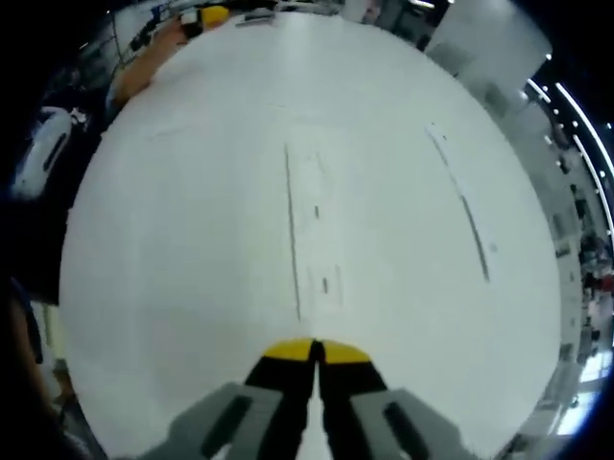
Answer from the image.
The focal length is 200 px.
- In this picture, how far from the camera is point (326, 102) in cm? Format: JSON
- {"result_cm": 22.2}
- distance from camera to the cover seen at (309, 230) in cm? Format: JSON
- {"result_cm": 16.1}
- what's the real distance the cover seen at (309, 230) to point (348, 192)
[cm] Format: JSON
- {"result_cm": 5.3}
